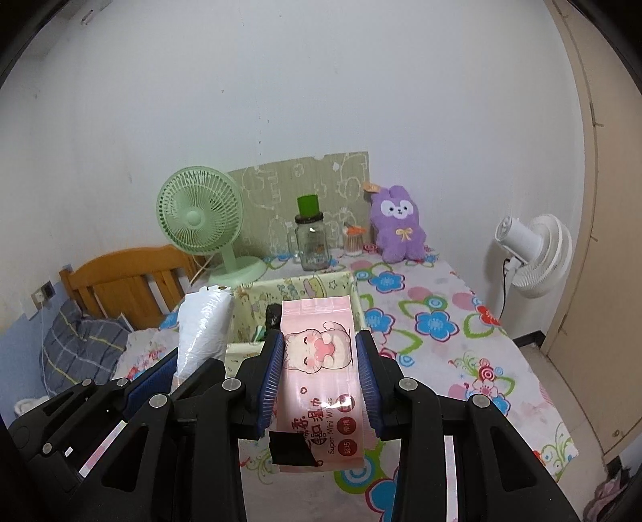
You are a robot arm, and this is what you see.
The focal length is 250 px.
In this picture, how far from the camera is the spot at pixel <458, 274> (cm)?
Roughly 79.6 centimeters
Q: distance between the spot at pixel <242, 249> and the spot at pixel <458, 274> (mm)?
Roughly 756 millimeters
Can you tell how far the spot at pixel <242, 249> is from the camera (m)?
Roughly 0.757 meters
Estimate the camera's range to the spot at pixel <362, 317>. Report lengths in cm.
Roughly 29.2 centimeters
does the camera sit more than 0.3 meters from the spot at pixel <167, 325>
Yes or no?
Yes
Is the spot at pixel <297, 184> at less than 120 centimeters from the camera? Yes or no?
Yes
